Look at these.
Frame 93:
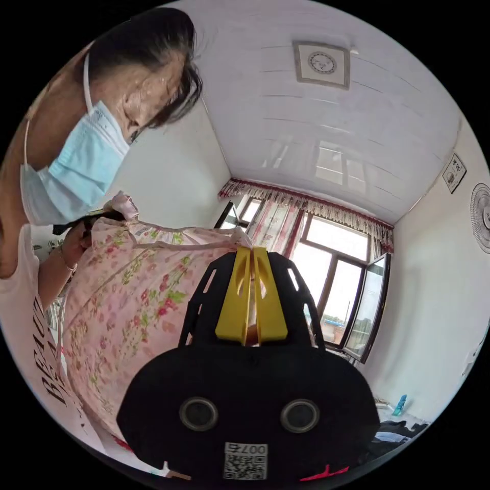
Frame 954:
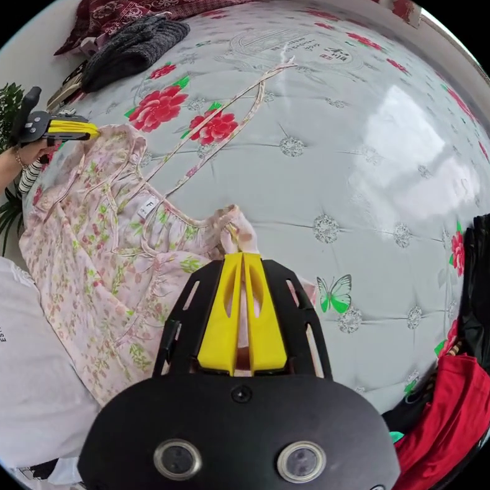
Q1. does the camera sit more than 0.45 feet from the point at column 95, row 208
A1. Yes

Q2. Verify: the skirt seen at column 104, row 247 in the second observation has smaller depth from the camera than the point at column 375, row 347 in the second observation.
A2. No

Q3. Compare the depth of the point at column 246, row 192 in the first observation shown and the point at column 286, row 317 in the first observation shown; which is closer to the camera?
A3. The point at column 286, row 317 in the first observation shown is nearer.

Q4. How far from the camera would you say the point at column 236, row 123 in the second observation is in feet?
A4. About 0.7 feet.

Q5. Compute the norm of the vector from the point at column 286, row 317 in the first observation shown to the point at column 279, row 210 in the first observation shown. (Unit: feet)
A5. Around 7.5 feet.

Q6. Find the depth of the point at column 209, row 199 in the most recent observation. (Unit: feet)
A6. About 0.7 feet.

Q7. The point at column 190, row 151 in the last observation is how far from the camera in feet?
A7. Approximately 0.7 feet.

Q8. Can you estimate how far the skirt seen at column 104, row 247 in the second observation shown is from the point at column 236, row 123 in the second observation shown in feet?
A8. Looks like 0.9 feet.

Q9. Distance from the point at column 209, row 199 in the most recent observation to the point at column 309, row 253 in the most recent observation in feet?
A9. Just about 0.4 feet.

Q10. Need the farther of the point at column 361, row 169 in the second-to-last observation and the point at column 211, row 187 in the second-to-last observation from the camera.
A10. I think the point at column 211, row 187 in the second-to-last observation.

